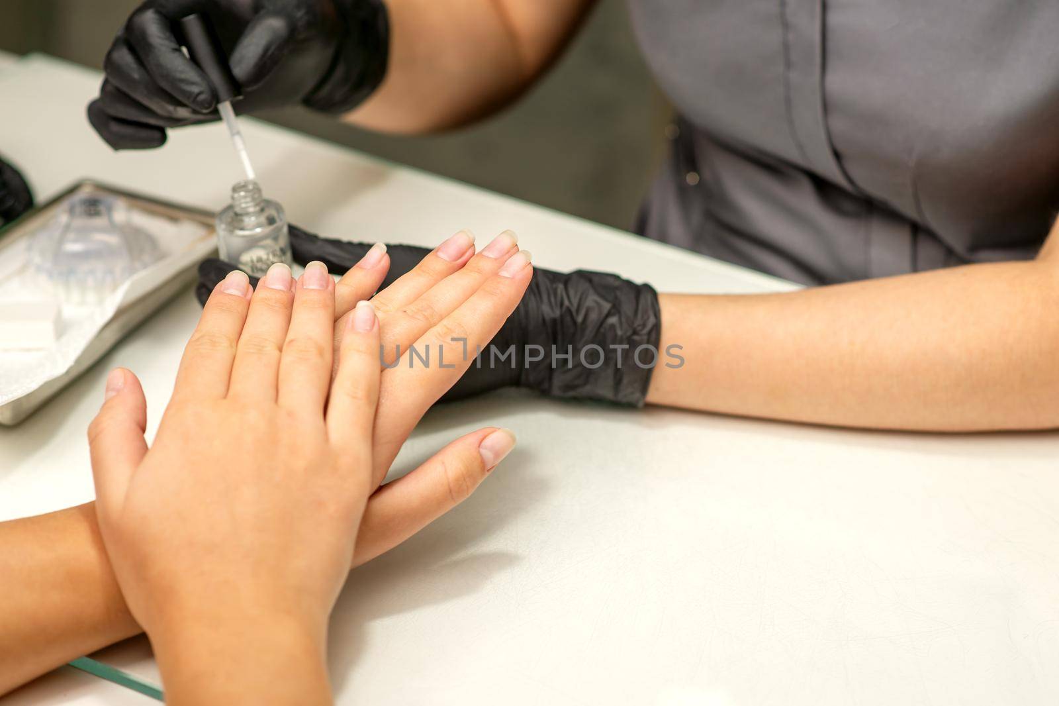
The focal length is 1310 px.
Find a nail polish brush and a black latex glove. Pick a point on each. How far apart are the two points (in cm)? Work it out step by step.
Nail polish brush: pixel (218, 77), depth ≈ 57.6 cm
Black latex glove: pixel (529, 324), depth ≈ 56.4 cm
Offset across the image ≈ 17.5 cm
Depth offset = 57.6 − 56.4 = 1.2 cm
Total distance = √(offset across the image² + depth offset²) = √(17.5² + 1.2²) = 17.5 cm
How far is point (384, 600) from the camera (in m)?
0.485
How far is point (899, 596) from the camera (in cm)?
48.9
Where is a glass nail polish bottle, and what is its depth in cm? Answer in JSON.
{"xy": [253, 230], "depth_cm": 56.3}
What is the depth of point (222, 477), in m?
0.457
